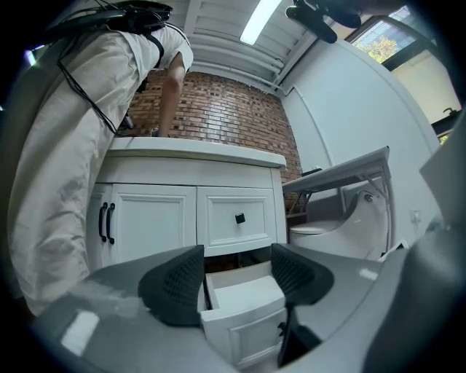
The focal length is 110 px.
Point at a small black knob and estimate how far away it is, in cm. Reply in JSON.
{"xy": [240, 218], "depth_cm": 34.2}
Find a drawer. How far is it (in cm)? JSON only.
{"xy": [222, 234], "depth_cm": 32.8}
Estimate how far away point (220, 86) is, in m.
1.10
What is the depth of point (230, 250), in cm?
31.8
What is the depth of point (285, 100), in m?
1.32
